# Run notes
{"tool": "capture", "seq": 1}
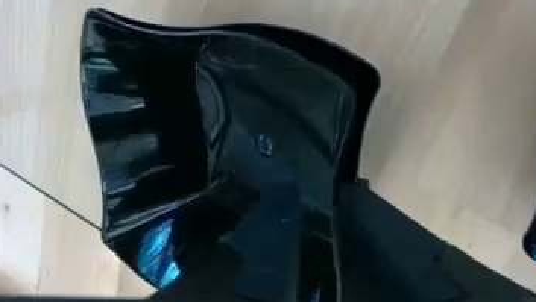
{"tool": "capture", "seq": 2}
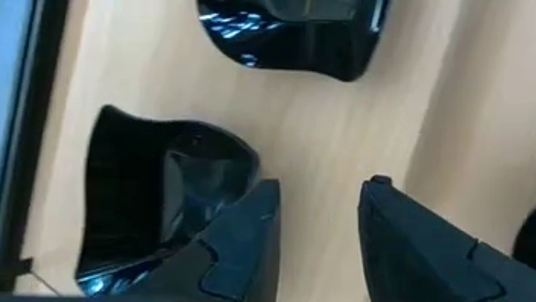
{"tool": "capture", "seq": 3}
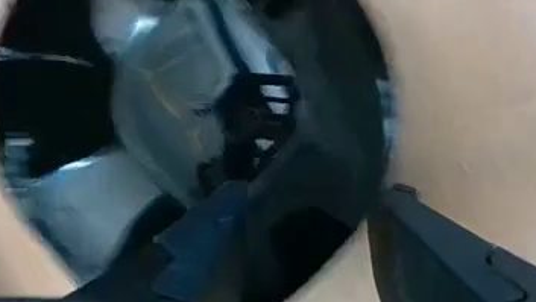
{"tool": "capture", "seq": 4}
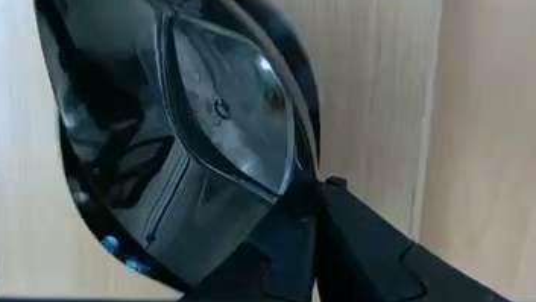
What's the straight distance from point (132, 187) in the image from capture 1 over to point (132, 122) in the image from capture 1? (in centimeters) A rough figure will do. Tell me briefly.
That's roughly 2 cm.
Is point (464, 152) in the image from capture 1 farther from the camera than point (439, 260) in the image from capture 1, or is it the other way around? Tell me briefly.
I think point (464, 152) in the image from capture 1.
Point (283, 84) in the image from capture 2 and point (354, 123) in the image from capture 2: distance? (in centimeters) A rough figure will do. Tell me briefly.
~4 cm
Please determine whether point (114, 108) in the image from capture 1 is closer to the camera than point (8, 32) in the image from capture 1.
Yes.
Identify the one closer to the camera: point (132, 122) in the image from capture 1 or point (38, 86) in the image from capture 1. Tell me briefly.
Point (132, 122) in the image from capture 1 is in front.
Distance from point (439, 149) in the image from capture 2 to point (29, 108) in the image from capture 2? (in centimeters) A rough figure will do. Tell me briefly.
27 cm
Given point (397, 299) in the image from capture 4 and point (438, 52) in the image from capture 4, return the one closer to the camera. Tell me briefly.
That's point (397, 299) in the image from capture 4.
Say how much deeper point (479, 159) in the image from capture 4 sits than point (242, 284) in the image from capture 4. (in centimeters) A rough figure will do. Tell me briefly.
9 cm more distance.
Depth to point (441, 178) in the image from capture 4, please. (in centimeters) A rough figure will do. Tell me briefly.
I'd say 16 cm.
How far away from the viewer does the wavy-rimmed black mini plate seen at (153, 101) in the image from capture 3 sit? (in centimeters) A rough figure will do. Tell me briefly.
11 cm.
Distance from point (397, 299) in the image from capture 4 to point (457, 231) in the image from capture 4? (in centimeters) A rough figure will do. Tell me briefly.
Close to 11 cm.
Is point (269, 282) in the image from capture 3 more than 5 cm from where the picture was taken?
Yes.
